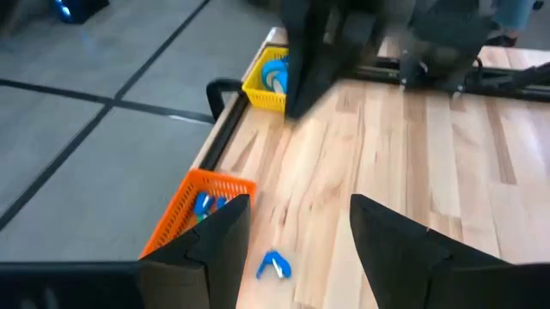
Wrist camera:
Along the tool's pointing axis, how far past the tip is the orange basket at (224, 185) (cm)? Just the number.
29.4
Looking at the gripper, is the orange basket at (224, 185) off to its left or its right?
left
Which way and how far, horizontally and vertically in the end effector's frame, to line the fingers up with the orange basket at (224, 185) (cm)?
9.2 left, 13.4 down
